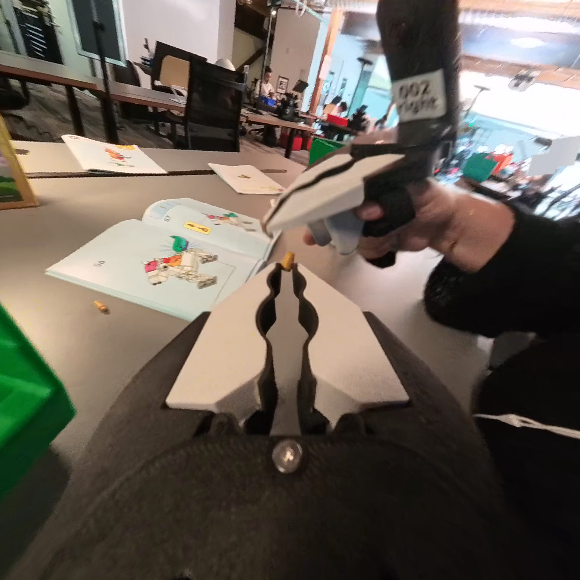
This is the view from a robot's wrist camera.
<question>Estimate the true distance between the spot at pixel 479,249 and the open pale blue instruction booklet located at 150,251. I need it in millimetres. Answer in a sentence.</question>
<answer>The distance separating the spot at pixel 479,249 and the open pale blue instruction booklet located at 150,251 is roughly 337 mm.</answer>
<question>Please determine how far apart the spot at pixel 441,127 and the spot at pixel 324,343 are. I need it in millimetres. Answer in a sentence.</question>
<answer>In the real scene, the spot at pixel 441,127 and the spot at pixel 324,343 are separated by 198 mm, point to point.</answer>
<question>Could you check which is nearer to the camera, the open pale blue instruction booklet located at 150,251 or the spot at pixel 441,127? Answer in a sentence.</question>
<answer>The open pale blue instruction booklet located at 150,251 and the spot at pixel 441,127 differ in depth, and the closer of them is the spot at pixel 441,127.</answer>
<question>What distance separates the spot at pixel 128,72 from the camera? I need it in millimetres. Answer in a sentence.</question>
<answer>From the lens, the spot at pixel 128,72 is about 3707 mm away.</answer>
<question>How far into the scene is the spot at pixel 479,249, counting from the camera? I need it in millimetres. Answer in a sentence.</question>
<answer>From the lens, the spot at pixel 479,249 is about 240 mm away.</answer>
